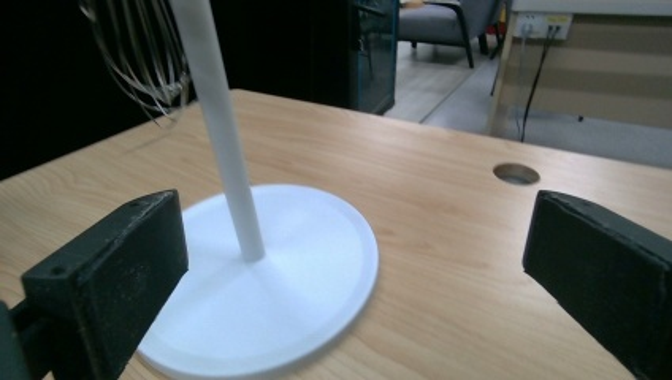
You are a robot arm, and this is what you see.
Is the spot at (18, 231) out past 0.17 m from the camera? yes
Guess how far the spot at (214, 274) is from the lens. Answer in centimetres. 27.4 cm
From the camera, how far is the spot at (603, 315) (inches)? 2.8 in
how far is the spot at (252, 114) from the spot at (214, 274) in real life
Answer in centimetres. 36.7 cm
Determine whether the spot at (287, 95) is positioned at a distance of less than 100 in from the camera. yes
